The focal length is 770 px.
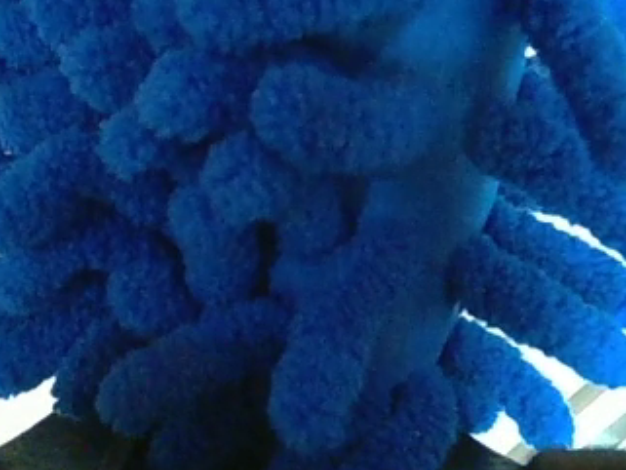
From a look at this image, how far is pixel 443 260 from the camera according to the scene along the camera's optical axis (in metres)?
0.084

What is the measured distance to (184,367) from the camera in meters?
0.083

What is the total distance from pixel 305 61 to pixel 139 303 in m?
0.033

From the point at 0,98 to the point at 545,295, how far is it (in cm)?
6.5

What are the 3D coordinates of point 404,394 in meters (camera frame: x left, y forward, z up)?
(-0.010, 0.086, -0.018)

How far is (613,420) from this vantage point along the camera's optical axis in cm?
21.4

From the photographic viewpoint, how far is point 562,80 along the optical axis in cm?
7.8

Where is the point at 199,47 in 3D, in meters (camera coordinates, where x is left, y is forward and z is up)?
(0.011, 0.071, 0.017)

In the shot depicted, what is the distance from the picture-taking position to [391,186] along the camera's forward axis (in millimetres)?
78

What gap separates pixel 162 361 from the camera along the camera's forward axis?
84mm

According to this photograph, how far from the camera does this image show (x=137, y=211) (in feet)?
0.274

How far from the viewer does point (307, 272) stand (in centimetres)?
7.9

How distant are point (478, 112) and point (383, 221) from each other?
0.050 feet

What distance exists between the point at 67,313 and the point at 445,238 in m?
0.046

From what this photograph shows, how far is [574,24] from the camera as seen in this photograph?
0.248 feet

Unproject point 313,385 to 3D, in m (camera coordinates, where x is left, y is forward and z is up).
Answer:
(0.000, 0.076, -0.015)
